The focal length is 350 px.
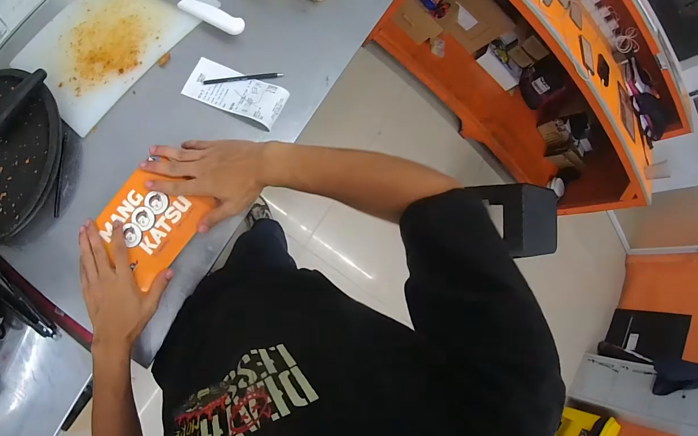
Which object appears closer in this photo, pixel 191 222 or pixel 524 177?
pixel 191 222

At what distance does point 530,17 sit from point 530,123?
0.994m

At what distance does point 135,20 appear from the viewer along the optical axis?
18.11 inches

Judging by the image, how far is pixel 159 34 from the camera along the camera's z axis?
18.81 inches

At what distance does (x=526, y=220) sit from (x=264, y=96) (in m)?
1.154

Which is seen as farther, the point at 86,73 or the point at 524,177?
the point at 524,177

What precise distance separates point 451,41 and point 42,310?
1.923 m

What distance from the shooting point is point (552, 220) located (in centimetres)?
135.0

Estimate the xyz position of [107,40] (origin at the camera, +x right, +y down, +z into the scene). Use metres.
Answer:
(-0.400, -0.313, 0.438)

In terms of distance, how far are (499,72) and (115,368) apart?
2.051 m

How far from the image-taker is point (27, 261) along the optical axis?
14.47 inches

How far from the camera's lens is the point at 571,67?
40.43 inches

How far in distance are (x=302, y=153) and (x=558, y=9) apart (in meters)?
1.322

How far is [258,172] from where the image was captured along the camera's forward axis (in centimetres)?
40.8

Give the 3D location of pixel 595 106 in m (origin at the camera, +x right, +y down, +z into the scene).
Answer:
(1.027, -0.427, 1.103)

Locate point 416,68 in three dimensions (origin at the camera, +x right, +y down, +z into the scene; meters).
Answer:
(0.358, -0.720, 1.586)

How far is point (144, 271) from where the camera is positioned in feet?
1.331

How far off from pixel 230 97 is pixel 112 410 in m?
0.502

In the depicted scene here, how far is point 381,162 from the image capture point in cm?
39.3

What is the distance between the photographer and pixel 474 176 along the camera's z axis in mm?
1654
